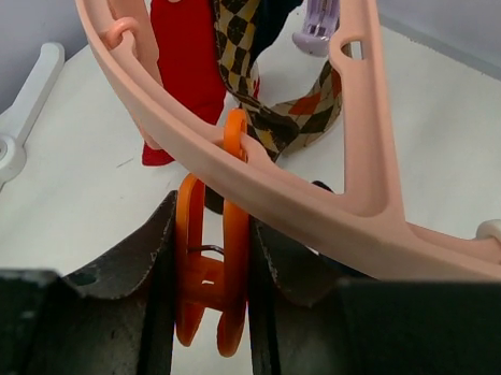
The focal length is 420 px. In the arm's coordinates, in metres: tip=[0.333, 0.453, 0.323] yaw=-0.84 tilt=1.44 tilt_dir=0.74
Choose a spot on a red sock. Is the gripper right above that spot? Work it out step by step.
Red sock: pixel (182, 24)
Spot straight below the gripper: (213, 203)
Gap right in the image ≈ -0.032 m
Gap up in the image ≈ 0.170 m
Image right, in the arm's axes = (cos(yaw), sin(yaw)) = (cos(-0.84), sin(-0.84)) = (0.667, -0.745)
Image up, in the arm's axes = (-sin(yaw), cos(yaw)) = (0.745, 0.667)
Move = gap right × image right + gap up × image up = -0.032 × (0.667, -0.745) + 0.170 × (0.745, 0.667) = (0.105, 0.137) m
Target = tip + move = (0.333, 0.453) + (0.105, 0.137) = (0.438, 0.590) m
Length of the move = √(0.105² + 0.137²) = 0.173 m
Lined up (within 0.02 m)? 0.173 ≥ 0.02, so no
